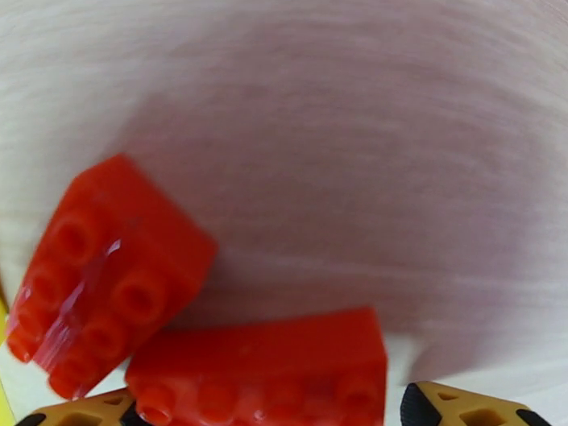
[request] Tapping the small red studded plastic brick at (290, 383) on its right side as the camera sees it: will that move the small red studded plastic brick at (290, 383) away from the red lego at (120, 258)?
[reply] no
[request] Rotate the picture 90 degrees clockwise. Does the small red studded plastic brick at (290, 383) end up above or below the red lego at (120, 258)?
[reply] below
